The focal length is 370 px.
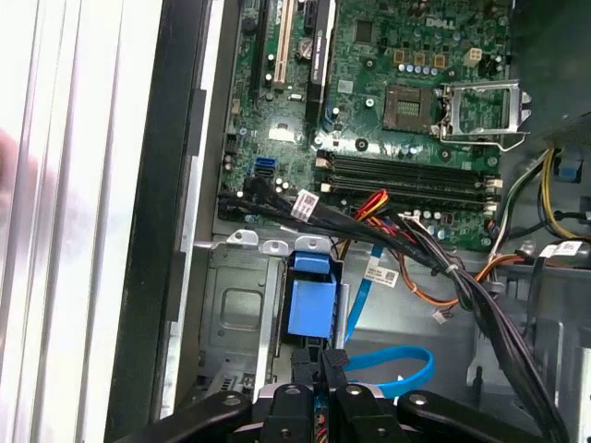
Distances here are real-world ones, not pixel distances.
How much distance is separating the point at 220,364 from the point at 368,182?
0.21 metres

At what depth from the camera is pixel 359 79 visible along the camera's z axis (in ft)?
1.08

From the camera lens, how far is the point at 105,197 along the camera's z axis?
1.108 ft

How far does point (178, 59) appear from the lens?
16.6cm

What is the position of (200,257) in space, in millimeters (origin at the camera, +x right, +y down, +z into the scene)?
(-75, 26, 297)

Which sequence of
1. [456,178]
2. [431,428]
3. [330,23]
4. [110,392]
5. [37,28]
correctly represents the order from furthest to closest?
[37,28] > [456,178] > [330,23] > [110,392] > [431,428]

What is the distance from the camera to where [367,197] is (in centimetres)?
31.3

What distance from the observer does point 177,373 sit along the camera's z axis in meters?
0.17

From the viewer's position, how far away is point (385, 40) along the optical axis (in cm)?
32.1

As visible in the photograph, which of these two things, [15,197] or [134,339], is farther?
[15,197]

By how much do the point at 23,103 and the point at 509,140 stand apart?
1.440ft

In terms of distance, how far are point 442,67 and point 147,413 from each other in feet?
1.12

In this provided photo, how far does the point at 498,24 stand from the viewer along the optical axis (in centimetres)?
33.3

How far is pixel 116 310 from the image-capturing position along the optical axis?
0.33 metres

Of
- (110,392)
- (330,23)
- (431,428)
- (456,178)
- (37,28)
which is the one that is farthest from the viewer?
(37,28)

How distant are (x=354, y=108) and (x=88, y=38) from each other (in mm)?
260

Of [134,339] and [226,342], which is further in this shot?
[226,342]

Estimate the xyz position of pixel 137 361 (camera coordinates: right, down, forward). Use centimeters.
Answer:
(-6.8, 5.9, 15.8)

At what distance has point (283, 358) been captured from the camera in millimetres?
181

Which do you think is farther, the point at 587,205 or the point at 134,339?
the point at 587,205

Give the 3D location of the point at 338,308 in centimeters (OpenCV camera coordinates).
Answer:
(2.3, 4.2, 18.7)

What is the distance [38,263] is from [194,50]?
0.913ft

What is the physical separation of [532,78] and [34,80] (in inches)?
17.50
